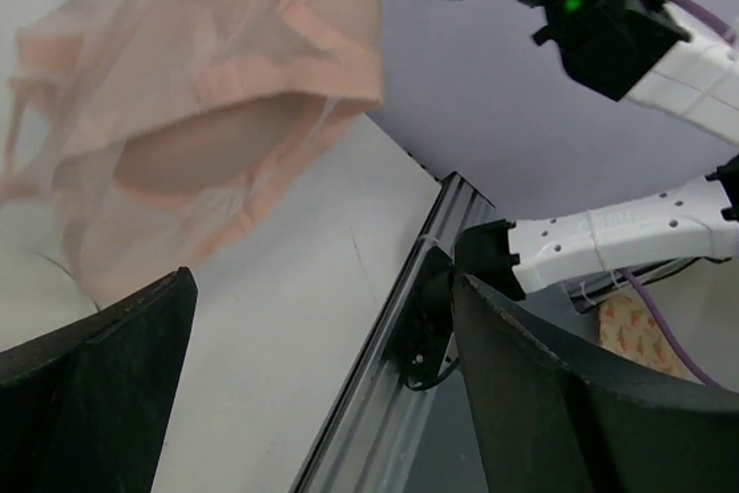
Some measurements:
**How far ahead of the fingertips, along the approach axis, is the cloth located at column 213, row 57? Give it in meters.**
Approximately 0.107 meters.

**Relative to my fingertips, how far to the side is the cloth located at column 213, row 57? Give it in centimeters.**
Best guess: 4.9 centimeters left.

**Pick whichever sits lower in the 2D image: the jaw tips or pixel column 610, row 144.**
The jaw tips are lower in the 2D image.

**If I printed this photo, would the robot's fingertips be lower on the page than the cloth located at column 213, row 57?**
Yes.

